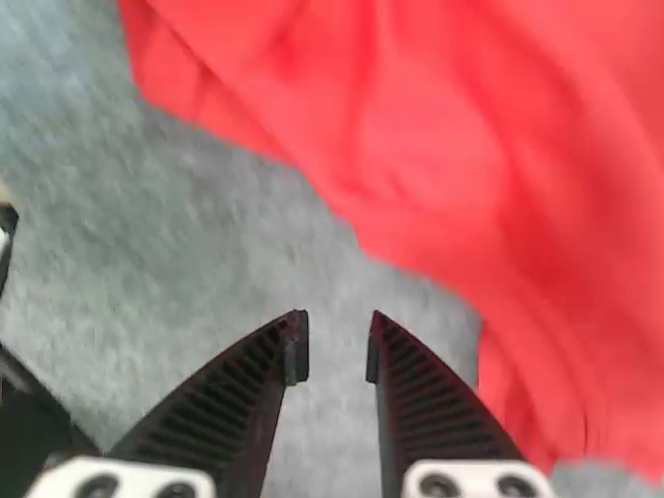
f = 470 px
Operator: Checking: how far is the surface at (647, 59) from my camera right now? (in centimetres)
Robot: 15.7 centimetres
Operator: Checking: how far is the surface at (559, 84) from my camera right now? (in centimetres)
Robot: 16.0 centimetres
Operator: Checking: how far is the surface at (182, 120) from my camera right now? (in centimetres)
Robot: 17.0 centimetres
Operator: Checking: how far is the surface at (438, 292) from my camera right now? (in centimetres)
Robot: 20.2 centimetres
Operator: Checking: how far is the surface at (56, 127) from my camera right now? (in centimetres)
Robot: 17.2 centimetres
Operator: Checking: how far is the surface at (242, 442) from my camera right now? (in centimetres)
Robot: 8.5 centimetres
